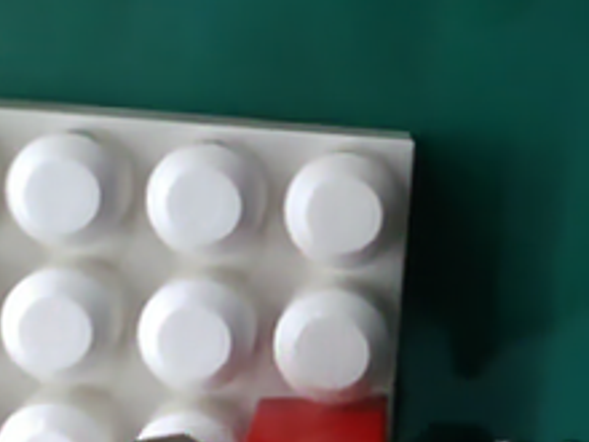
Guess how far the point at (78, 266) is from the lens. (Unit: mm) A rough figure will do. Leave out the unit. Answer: 284
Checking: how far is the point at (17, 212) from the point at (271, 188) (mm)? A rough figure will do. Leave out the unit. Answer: 59
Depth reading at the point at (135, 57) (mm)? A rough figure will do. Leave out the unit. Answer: 311
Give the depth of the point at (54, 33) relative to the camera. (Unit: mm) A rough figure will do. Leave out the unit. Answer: 311
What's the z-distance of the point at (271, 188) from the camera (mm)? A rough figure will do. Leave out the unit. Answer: 282
